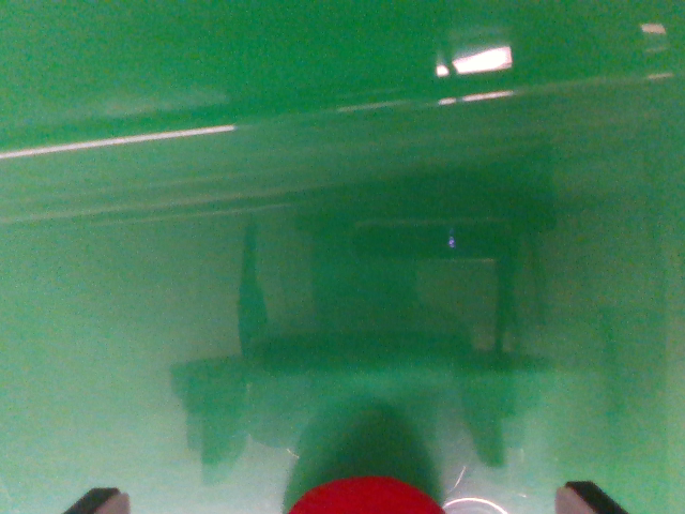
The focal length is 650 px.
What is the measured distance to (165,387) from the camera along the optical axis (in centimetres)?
20.7

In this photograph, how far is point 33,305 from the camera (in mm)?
204

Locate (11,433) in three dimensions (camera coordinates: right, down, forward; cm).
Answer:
(-10.7, 5.4, 21.1)

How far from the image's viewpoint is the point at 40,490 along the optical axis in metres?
0.215

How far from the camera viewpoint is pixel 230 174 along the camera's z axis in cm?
19.4

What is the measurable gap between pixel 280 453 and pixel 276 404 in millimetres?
16

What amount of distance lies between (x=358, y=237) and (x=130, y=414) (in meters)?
0.092

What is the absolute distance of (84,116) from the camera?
19.3cm

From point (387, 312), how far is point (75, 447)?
10.9 cm

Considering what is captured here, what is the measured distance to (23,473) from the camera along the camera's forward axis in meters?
0.214

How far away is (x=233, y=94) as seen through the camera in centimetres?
19.0

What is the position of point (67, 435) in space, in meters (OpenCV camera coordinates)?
(-0.089, 0.055, 0.211)

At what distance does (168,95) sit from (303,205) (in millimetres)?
50

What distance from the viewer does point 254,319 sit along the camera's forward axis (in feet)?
0.662

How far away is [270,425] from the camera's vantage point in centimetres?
20.8

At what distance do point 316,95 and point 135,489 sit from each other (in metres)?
0.137

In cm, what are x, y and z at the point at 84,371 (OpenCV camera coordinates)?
(-8.3, 3.4, 20.7)

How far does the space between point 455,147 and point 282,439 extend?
0.105m
